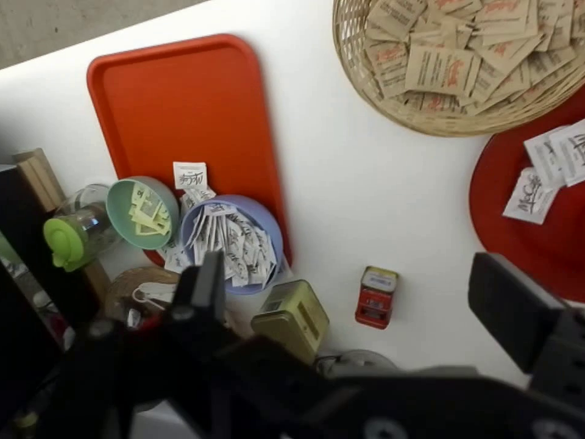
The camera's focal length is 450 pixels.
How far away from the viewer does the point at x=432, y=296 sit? 61.9 cm
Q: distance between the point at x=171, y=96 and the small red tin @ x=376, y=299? 39.1 cm
